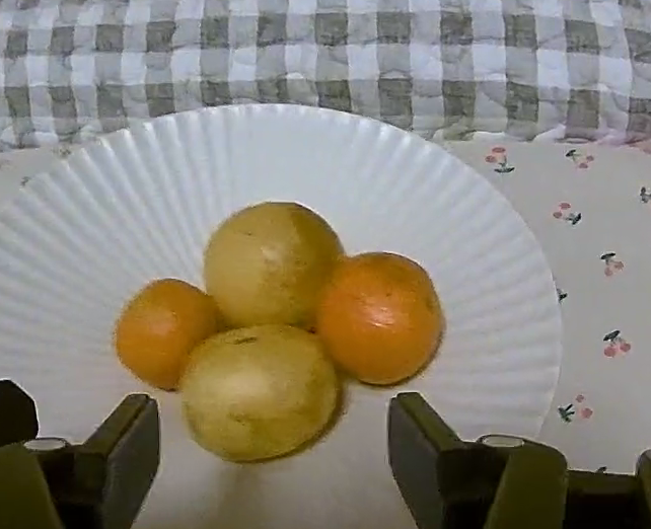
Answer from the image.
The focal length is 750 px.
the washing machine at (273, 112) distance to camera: no washing machine in this image
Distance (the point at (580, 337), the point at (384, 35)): 17.6 cm
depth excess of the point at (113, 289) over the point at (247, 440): 6.4 cm
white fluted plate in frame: true
